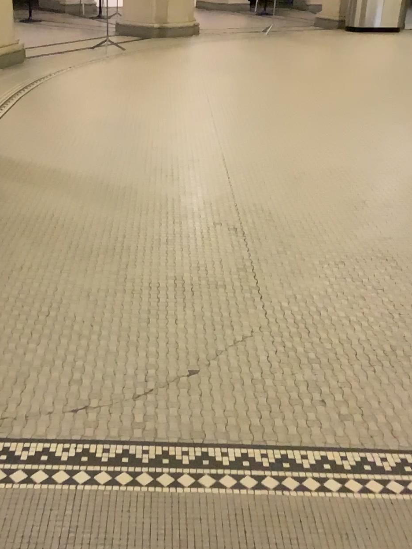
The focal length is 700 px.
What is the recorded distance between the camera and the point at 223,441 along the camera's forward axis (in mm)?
2283

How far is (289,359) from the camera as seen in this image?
109 inches

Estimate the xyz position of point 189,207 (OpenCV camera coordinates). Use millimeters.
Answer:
(-98, -409, 4251)

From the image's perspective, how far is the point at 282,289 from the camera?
3320 millimetres

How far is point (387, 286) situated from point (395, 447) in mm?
1250

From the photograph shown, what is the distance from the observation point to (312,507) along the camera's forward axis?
204cm

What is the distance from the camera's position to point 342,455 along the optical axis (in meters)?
2.26

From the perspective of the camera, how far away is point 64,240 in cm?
370

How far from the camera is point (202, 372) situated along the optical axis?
264 cm

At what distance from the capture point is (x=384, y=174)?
503cm

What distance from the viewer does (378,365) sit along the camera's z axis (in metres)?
2.76

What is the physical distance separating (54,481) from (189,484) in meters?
0.40

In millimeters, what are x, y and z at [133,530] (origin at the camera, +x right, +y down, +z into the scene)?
(-197, 696, 1913)

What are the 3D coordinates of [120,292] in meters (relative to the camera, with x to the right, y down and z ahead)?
(-0.39, 0.08, 3.18)

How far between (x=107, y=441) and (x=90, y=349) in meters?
0.57

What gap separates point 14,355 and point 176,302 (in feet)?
2.59
